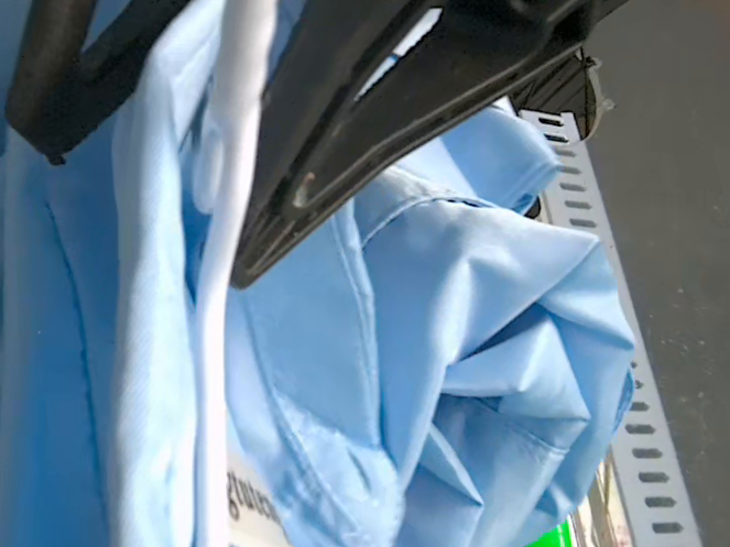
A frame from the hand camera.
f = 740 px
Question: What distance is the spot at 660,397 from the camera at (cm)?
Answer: 44.0cm

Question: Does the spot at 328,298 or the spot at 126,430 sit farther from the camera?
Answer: the spot at 328,298

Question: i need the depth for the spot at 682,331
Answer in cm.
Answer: 46.6cm

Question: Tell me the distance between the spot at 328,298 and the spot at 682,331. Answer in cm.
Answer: 36.2cm

